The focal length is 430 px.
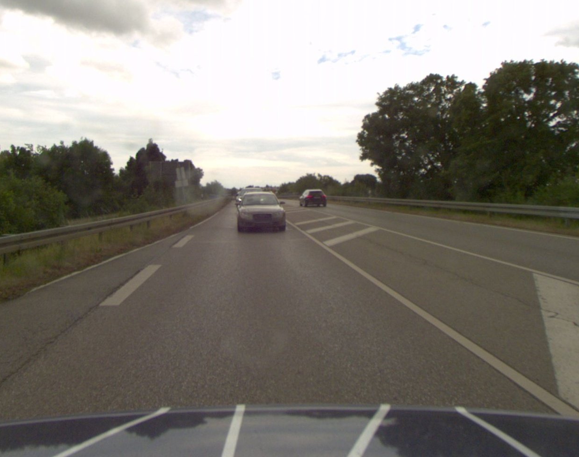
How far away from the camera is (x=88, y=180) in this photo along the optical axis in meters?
45.2

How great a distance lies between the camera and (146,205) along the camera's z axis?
2016cm

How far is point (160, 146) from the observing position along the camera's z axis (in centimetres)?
4428

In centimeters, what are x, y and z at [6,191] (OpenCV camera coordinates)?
(-1596, -203, 2230)

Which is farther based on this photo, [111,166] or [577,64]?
[111,166]

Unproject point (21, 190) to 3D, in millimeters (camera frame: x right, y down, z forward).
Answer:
(-17129, -2397, 25312)

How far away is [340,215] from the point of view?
955 inches

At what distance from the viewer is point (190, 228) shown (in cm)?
1785

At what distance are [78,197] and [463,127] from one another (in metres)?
39.4

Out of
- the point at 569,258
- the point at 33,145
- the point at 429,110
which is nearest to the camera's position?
the point at 569,258

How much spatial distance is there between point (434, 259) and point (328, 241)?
153 inches

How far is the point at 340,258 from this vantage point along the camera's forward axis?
10083 millimetres

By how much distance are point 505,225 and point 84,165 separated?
42.5 metres

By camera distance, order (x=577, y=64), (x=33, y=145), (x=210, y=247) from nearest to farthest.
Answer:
(x=210, y=247) → (x=577, y=64) → (x=33, y=145)

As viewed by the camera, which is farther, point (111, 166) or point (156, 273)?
point (111, 166)

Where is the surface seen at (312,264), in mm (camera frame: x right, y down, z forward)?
(444, 743, 9433)

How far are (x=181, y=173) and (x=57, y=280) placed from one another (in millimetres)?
14647

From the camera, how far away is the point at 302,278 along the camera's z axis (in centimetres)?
792

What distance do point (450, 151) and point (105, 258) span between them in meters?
28.4

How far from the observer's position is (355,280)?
25.7 feet

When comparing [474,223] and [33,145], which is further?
[33,145]

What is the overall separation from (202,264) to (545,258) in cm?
737

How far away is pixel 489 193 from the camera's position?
2549 centimetres
